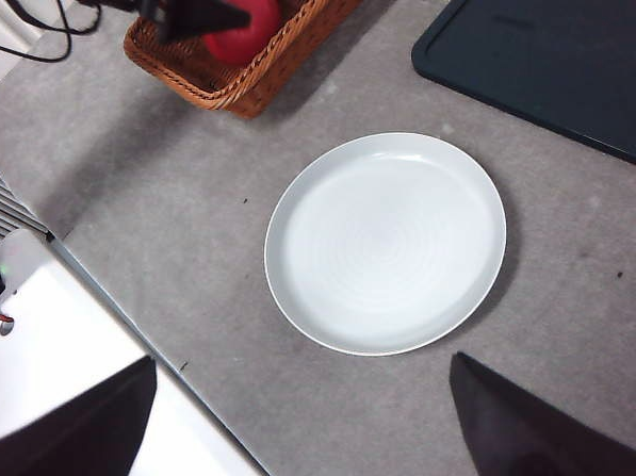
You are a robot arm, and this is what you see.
(1) The tomato vs the white plate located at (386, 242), closer to tool tip?
Solution: white plate
